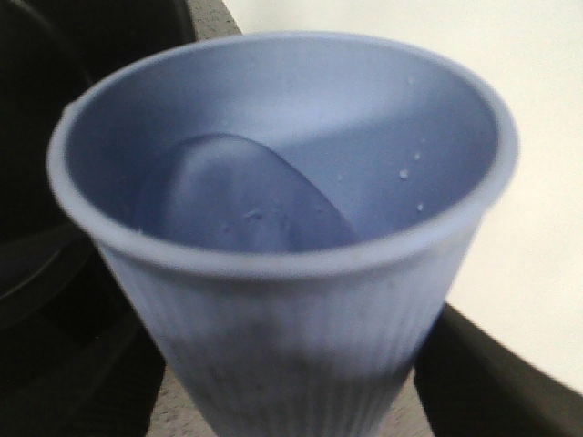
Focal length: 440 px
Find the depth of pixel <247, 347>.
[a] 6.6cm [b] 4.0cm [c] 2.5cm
a
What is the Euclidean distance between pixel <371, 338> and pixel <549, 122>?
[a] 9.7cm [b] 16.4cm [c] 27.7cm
c
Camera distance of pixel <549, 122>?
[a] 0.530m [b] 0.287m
b
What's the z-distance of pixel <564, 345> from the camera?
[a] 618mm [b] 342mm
b
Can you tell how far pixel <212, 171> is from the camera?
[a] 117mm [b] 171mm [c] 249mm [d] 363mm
a
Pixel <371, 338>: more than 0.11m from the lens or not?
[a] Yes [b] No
b
